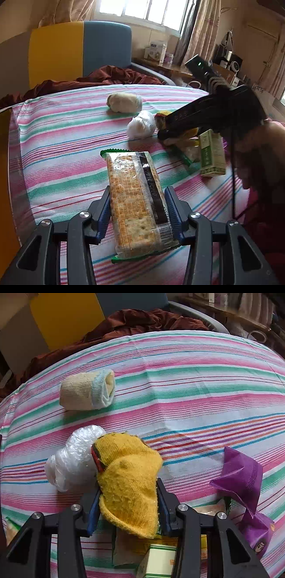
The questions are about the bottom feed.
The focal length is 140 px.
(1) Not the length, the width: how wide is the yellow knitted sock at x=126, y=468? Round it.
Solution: 0.04 metres
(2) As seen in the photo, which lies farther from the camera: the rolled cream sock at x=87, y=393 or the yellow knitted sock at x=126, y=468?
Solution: the rolled cream sock
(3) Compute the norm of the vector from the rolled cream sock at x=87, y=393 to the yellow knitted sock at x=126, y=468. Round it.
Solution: 0.10 metres
